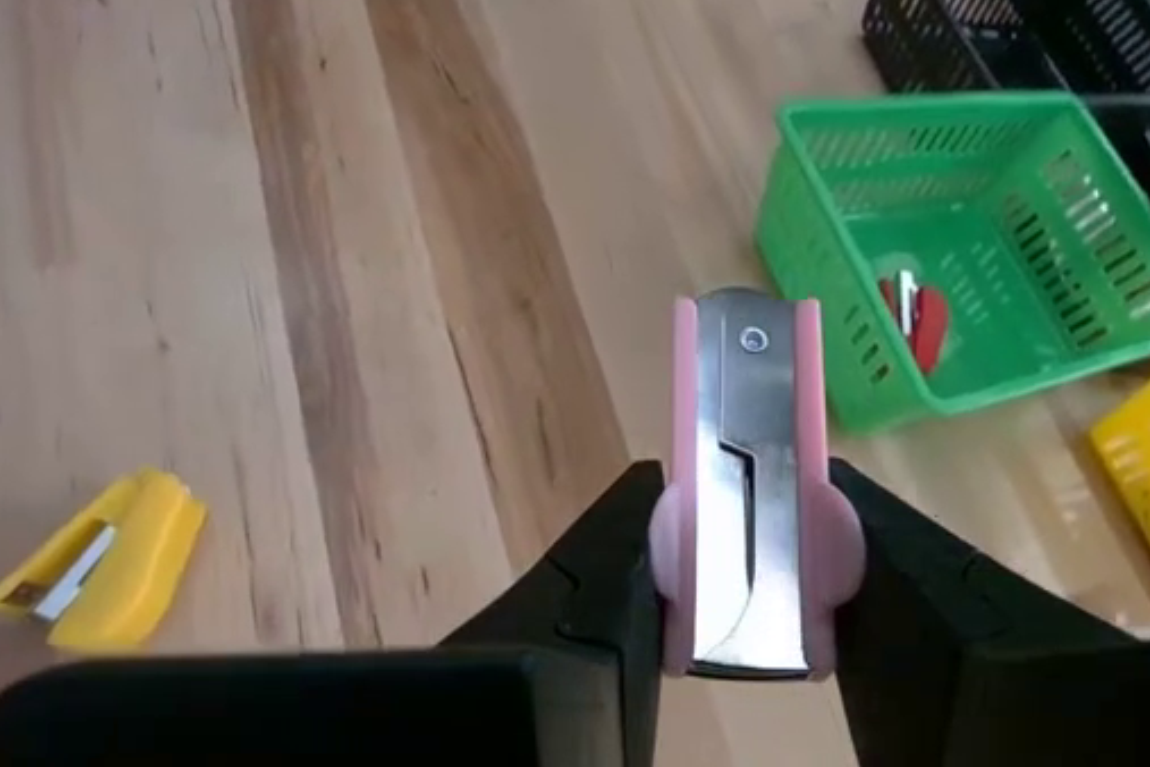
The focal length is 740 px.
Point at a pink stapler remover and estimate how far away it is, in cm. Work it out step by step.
Position in the image: (756, 536)
Opposite edges: (756, 293), (756, 677)
Span in pixels = 677 - 293 = 384 px
Physical span: about 5.0 cm
Depth = focal length * physical span / span in pixels = 740 * 5.0 / 384 = 9.6 cm
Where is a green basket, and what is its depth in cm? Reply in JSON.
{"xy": [967, 189], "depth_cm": 31.9}
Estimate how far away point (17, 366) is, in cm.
18.4
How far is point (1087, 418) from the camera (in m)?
0.303
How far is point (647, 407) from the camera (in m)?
0.239
